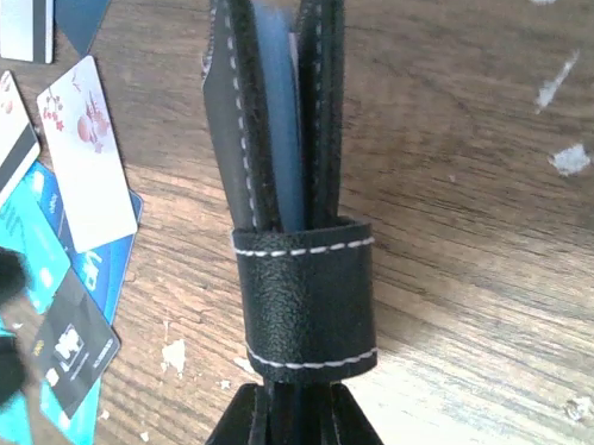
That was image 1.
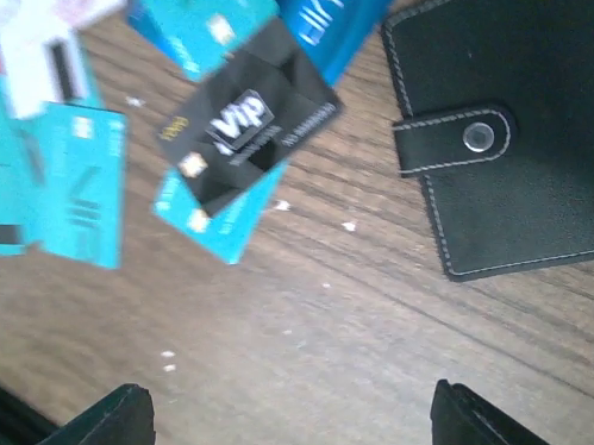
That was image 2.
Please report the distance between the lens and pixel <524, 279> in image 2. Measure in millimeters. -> 190
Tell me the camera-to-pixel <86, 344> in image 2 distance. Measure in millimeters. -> 274
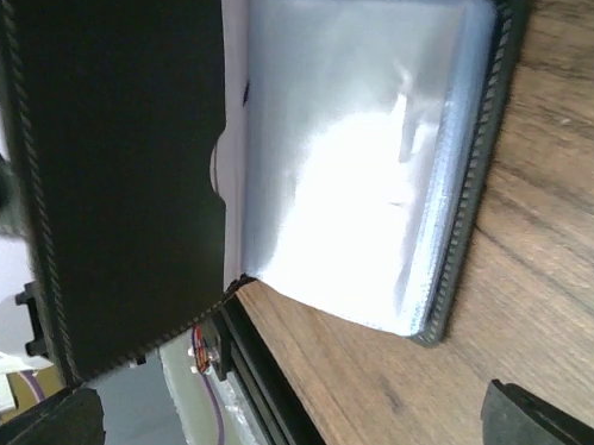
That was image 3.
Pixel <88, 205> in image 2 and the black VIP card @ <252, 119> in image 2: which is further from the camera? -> pixel <88, 205> in image 2
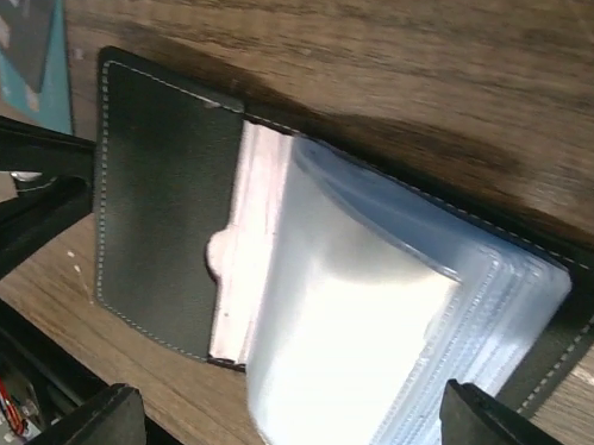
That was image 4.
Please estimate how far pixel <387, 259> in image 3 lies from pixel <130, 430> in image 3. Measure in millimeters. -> 3892
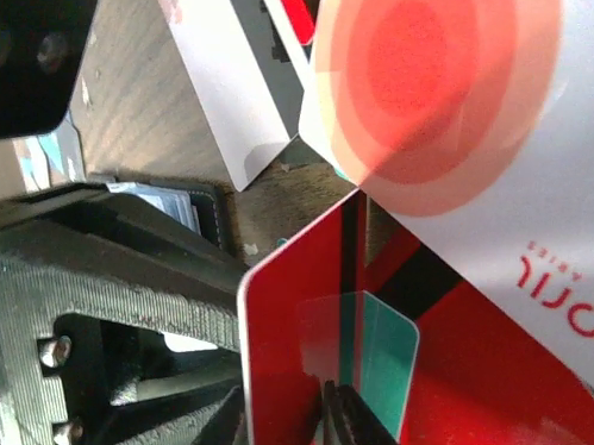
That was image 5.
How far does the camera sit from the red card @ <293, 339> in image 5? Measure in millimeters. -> 84
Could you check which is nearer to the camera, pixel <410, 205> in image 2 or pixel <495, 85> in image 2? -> pixel <495, 85> in image 2
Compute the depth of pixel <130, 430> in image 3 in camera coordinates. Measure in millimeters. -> 3447
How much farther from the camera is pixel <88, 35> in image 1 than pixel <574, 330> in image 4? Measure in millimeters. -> 116
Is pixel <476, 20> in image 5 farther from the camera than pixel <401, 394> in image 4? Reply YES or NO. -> NO
